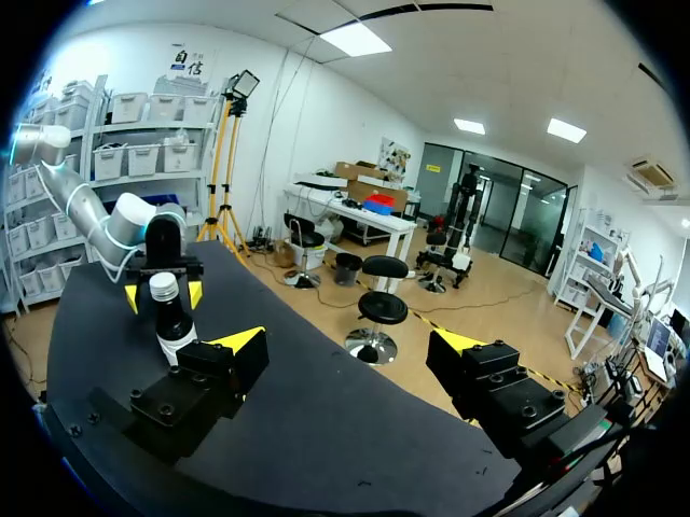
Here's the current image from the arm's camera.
Prompt: distance camera pixel (360, 140)
Response: 3.57 m

Prompt: From the camera's point of view, which is nearer: pixel (521, 321) or pixel (330, 123)?
Response: Pixel (521, 321)

Prompt: Tell me how far into the scene pixel (490, 201) sits, measured from the camera.
Response: 4.74 m

Prompt: Is pixel (483, 119) further away from the camera than pixel (387, 213)?
Response: Yes

Prompt: If I'm looking through this camera, how far away is pixel (354, 307)?
Response: 1.94 m

Prompt: How far apart are pixel (330, 123) and pixel (354, 307) in real space, point to point?
Response: 2.61 m

